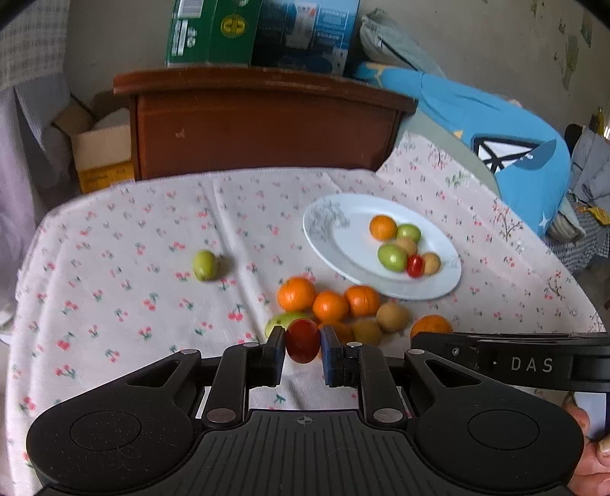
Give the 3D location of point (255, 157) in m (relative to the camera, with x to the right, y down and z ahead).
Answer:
(-0.080, -0.168, 0.424)

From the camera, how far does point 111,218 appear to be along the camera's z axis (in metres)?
0.295

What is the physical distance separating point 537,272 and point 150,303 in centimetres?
47.4

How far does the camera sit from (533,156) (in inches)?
10.83

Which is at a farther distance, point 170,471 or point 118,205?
point 118,205

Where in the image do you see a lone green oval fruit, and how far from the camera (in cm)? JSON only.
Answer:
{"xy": [204, 266], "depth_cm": 24.6}

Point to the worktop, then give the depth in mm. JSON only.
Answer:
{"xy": [125, 274], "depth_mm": 238}

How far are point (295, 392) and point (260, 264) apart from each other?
0.136m

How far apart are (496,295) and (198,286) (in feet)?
1.156

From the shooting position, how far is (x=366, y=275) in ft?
0.931

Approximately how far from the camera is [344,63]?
524mm

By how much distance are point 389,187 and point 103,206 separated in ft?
1.543

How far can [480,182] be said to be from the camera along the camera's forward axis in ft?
1.181

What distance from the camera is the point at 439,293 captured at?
278 millimetres

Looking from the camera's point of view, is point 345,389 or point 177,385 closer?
point 177,385

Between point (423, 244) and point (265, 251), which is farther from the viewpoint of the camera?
point (423, 244)

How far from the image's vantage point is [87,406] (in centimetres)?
5.2

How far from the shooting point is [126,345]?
0.185m

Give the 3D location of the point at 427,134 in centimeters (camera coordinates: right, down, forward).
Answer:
(21.8, -23.2, 44.1)
